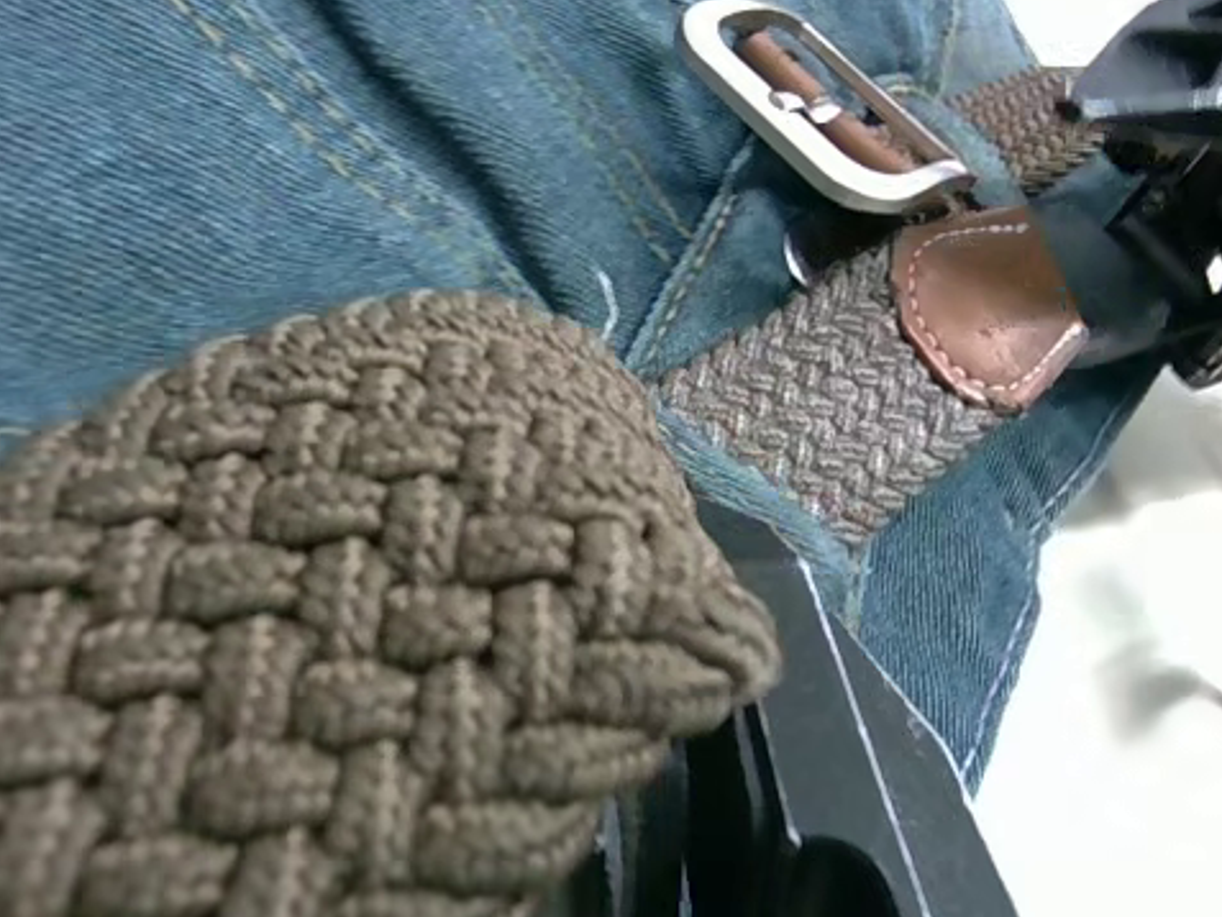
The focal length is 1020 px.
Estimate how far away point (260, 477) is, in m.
0.060
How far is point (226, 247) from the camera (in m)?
0.099
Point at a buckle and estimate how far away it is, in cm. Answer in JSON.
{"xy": [787, 119], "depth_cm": 14.4}
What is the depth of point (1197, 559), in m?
0.231
